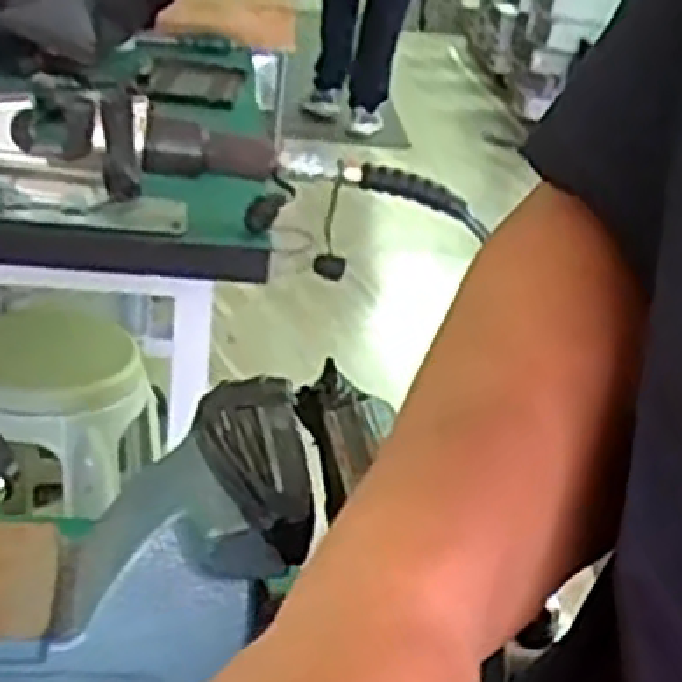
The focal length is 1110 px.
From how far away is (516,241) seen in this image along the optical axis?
1.151 ft

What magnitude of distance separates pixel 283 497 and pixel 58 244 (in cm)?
80.3

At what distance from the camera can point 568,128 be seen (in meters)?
0.354

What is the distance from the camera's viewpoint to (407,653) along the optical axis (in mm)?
206

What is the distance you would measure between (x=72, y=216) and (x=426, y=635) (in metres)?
0.995

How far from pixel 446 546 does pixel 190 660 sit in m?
0.215

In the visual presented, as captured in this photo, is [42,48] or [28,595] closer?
[28,595]

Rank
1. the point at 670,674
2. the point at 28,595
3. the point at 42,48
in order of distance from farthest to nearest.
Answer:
1. the point at 42,48
2. the point at 28,595
3. the point at 670,674

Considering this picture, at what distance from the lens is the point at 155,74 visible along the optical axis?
167.5 centimetres

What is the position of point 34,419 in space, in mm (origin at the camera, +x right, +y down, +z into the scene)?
(-444, 114, 1584)

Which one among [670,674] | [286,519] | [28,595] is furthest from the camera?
[28,595]

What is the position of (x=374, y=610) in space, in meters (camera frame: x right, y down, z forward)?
(0.007, 0.054, 0.216)

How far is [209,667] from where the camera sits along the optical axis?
0.419 m

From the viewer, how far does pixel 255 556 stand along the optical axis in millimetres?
382

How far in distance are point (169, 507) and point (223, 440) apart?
0.033 metres

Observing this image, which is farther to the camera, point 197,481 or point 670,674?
point 197,481

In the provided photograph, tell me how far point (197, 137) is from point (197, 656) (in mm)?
828

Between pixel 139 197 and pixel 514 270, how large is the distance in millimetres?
880

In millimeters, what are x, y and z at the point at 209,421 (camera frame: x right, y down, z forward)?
(-52, 32, 435)

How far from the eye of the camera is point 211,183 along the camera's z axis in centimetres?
116.5

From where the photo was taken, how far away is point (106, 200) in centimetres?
115.3

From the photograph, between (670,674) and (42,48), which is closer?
(670,674)

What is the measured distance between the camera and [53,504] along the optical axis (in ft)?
7.366
